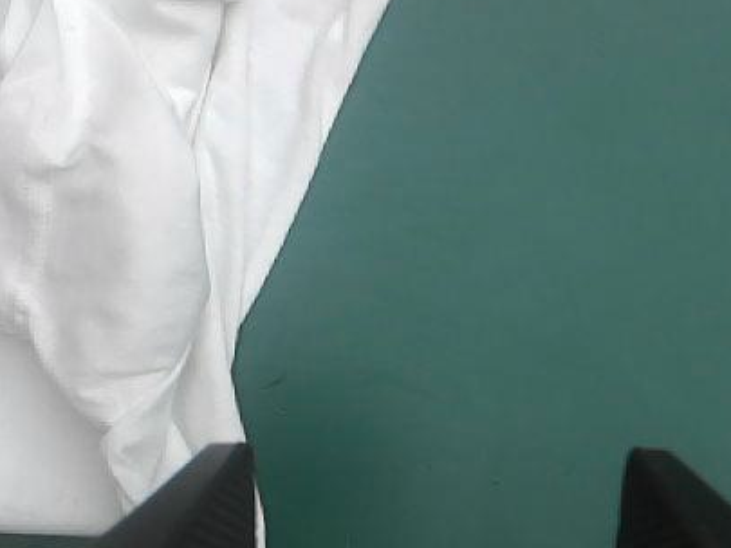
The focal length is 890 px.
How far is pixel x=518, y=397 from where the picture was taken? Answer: About 325 millimeters.
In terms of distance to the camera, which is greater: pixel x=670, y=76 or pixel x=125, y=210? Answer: Pixel x=670, y=76.
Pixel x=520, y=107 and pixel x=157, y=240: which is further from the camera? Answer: Pixel x=520, y=107.
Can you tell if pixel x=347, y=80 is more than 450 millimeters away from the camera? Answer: No.
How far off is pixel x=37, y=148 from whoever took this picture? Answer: About 304 millimeters.
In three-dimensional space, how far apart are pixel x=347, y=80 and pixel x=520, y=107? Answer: About 68 millimeters.
